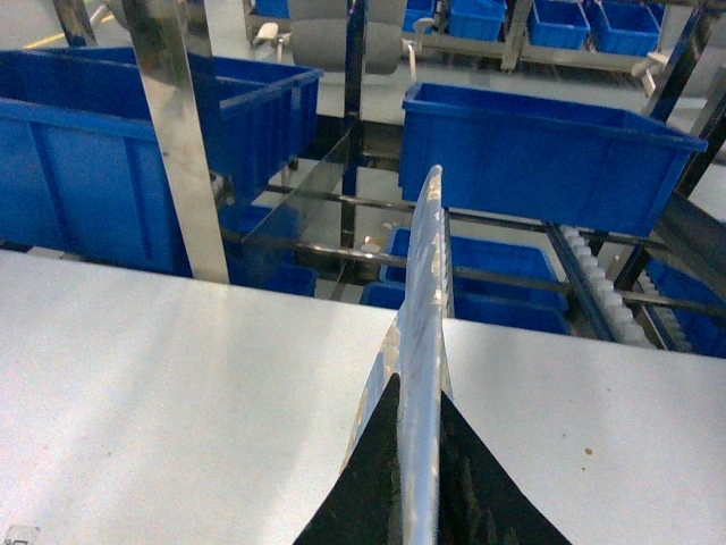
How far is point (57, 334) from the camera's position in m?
0.383

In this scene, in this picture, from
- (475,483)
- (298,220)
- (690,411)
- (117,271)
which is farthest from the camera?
(298,220)

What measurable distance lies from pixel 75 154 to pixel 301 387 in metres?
0.343

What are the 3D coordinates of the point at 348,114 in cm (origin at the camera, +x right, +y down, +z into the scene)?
(-5.6, -38.0, 102.1)

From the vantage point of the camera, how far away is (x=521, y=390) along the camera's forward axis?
1.212ft

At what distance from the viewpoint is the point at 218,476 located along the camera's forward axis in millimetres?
303

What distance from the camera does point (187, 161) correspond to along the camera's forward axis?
35.9 centimetres

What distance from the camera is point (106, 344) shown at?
377mm

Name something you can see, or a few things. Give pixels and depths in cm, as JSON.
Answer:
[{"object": "table", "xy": [170, 363], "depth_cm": 36.8}]

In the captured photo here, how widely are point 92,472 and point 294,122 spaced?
2.404ft

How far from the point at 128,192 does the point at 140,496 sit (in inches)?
12.44

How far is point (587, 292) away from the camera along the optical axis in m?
0.642

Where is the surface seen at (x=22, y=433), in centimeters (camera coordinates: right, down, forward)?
(-24.6, 10.5, 31.6)

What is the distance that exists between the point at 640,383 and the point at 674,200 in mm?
619

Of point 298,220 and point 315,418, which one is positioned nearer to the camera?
point 315,418

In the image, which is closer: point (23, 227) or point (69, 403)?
point (69, 403)

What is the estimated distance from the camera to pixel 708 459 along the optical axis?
1.100 feet

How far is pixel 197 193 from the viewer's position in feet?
1.239
